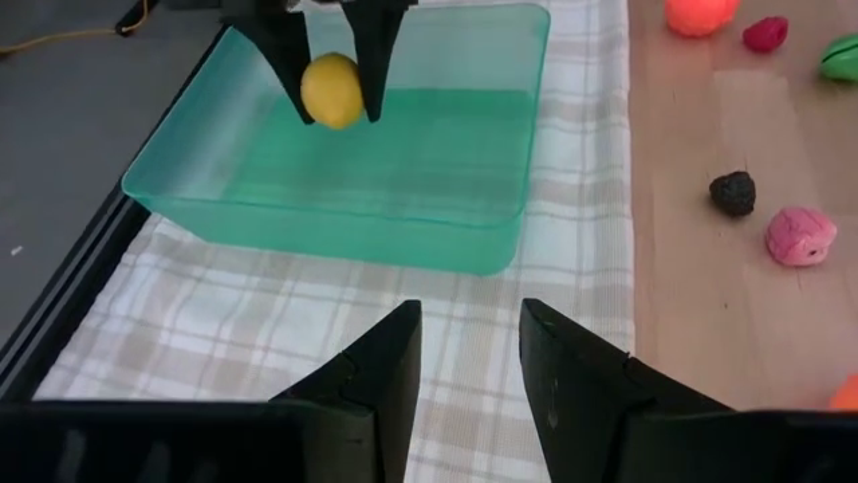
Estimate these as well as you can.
closer to camera: the tupperware or the yellow lemon?
Answer:
Should be the yellow lemon.
Can I get the width of the yellow lemon, in inches?
Answer:
1.5 inches
